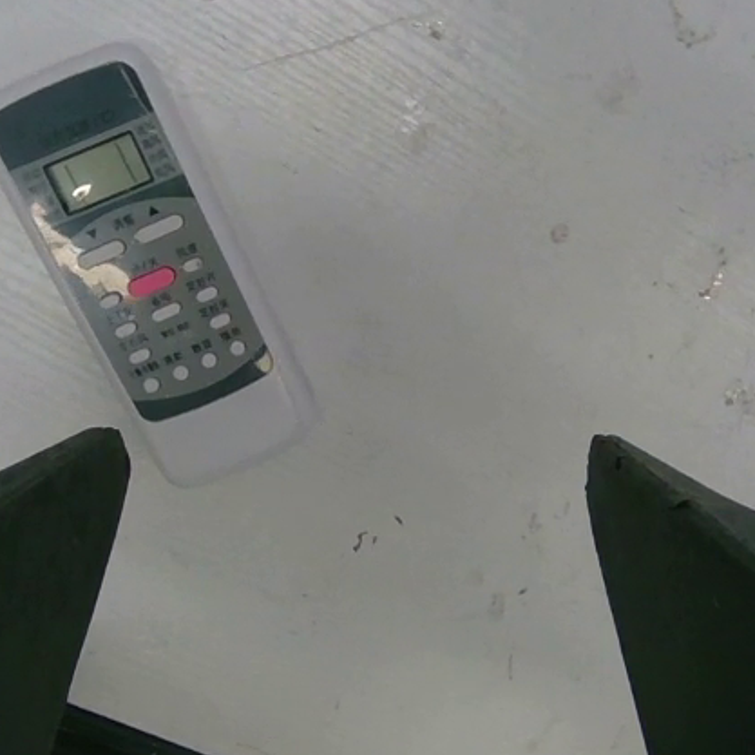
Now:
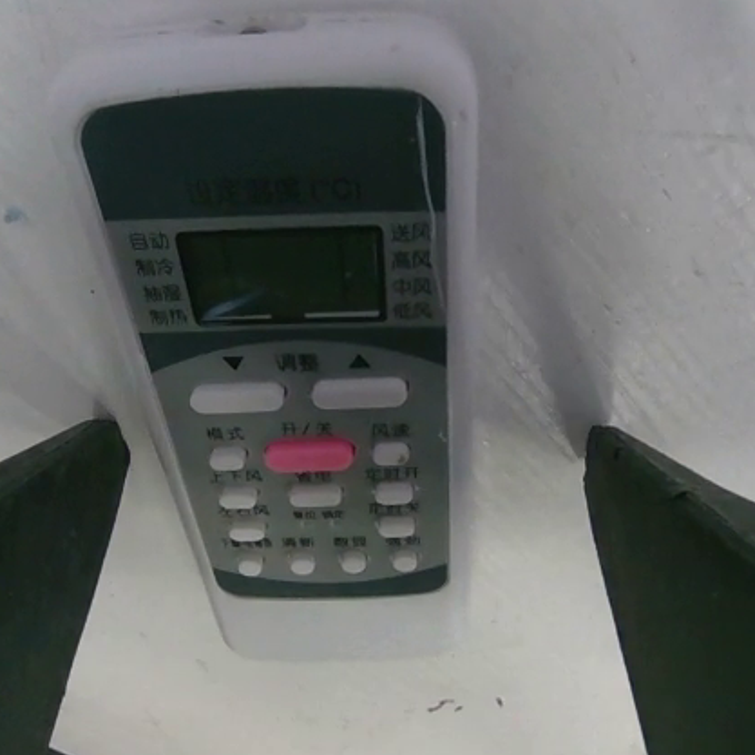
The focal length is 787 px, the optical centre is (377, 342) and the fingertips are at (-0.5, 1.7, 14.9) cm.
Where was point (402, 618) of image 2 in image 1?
[259, 404]
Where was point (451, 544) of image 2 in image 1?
[259, 326]
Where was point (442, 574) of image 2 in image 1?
[266, 354]
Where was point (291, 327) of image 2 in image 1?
[112, 201]
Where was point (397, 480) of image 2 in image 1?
[206, 286]
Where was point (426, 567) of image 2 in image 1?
[253, 351]
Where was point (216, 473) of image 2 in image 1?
[107, 314]
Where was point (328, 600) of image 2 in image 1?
[209, 404]
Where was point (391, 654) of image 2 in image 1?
[273, 448]
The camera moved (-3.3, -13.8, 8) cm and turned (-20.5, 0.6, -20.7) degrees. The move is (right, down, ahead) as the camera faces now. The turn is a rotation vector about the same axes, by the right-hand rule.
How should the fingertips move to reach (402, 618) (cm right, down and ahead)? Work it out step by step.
Match in image 1: (259, 404)
Lens distortion: small
Corrected for the turn = (259, 404) rotated by (20.5, -0.6, 20.7) degrees = (282, 72)
Shift in y = 72 - 618 = -546 px
Pixels from centre = 72 - 342 = -270 px
Depth = (focal length * move down - pixels from centre * move ahead) / shift = (787 * (-13.8) - (-270) * 8) / (-546) = (-10860.6 - (-2160)) / (-546) = -8700.6 / (-546) = 15.9 cm
Right of the camera = (x - centre x) * depth / focal length = (402 - 377) * 15.9 / 787 = 0.5 cm
Down from the camera = (y - centre y) * depth / focal length = (618 - 342) * 15.9 / 787 = 5.6 cm
From the fingertips = (right, down, depth) - fingertips = (0.5, 5.6, 15.9) - (-0.5, 1.7, 14.9) = (1.0, 3.9, 1.0) cm
Would closing now pinch that exact spot? no
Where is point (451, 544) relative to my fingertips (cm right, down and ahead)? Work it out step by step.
Match in image 1: (259, 326)
Lens distortion: small
Corrected for the turn = (259, 326) rotated by (20.5, -0.6, 20.7) degrees = (308, -12)
Shift in y = -12 - 544 = -556 px
Pixels from centre = -12 - 342 = -354 px
Depth = (focal length * move down - pixels from centre * move ahead) / shift = (787 * (-13.8) - (-354) * 8) / (-556) = (-10860.6 - (-2832)) / (-556) = -8028.6 / (-556) = 14.4 cm
Right of the camera = (x - centre x) * depth / focal length = (451 - 377) * 14.4 / 787 = 1.4 cm
Down from the camera = (y - centre y) * depth / focal length = (544 - 342) * 14.4 / 787 = 3.7 cm
From the fingertips = (right, down, depth) - fingertips = (1.4, 3.7, 14.4) - (-0.5, 1.7, 14.9) = (1.9, 2.0, -0.5) cm
Would closing now pinch that exact spot? yes
